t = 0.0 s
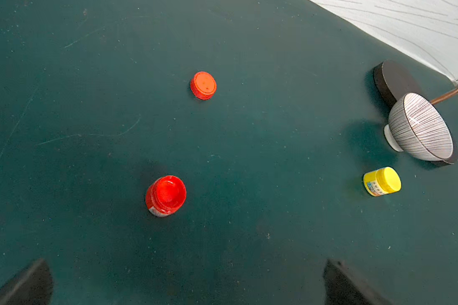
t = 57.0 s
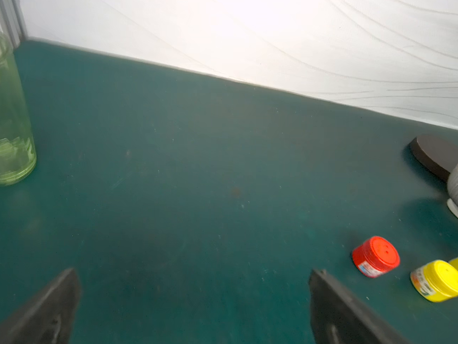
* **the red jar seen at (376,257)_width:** 44 mm
